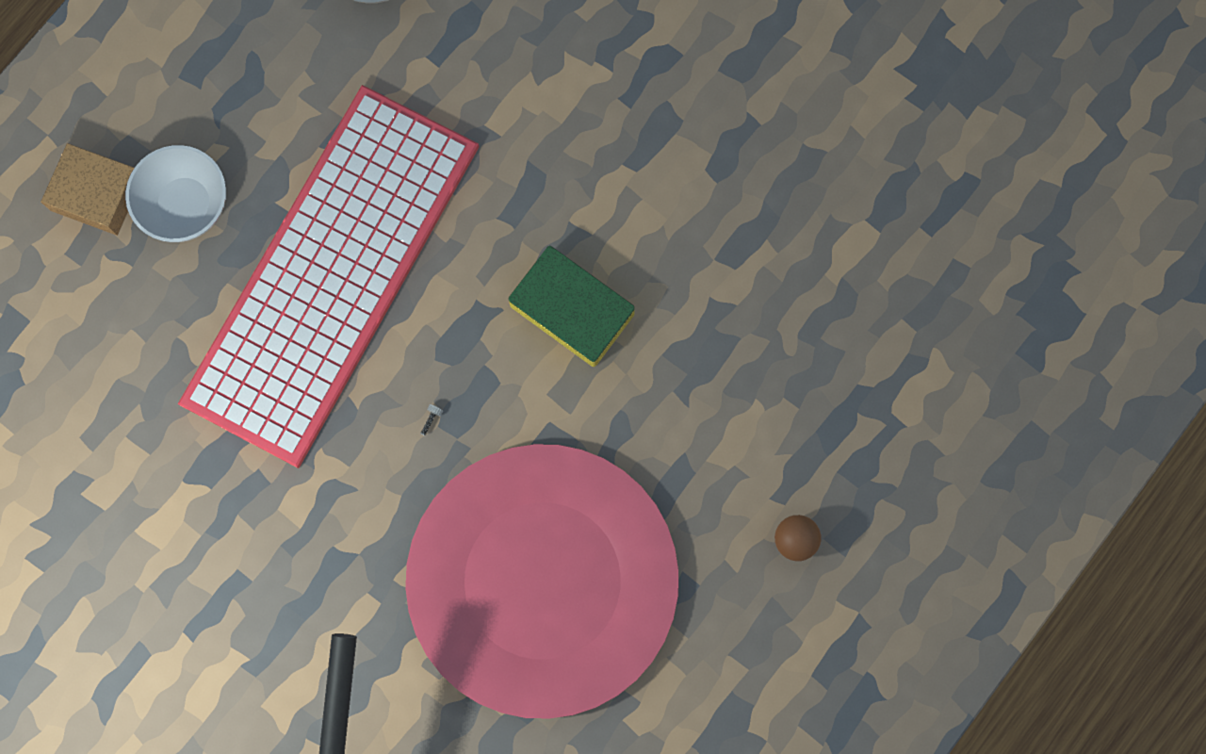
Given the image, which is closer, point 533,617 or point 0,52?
point 533,617

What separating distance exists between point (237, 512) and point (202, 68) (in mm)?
443

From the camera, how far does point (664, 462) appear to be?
1662mm

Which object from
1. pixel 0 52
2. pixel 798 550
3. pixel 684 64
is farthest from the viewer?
pixel 0 52

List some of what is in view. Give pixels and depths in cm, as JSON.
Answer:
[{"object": "plate", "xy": [542, 581], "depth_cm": 163.8}, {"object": "bowl", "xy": [175, 193], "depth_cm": 171.0}]

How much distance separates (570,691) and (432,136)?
21.54 inches

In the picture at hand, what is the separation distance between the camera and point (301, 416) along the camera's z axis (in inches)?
65.18

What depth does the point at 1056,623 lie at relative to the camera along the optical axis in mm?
2458

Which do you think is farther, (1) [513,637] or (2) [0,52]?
(2) [0,52]

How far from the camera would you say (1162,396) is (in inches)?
65.74

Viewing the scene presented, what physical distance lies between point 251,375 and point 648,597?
0.43 metres

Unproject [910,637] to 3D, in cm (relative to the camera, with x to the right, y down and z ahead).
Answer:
(28.5, 24.2, 163.0)

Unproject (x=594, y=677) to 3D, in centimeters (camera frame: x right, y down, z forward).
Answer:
(-0.7, 27.6, 161.4)

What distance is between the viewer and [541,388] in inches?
65.98

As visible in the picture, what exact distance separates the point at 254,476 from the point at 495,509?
0.756 ft

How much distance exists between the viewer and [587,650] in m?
1.62

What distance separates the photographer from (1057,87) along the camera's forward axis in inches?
68.00

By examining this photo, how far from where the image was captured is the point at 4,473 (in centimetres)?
166.5
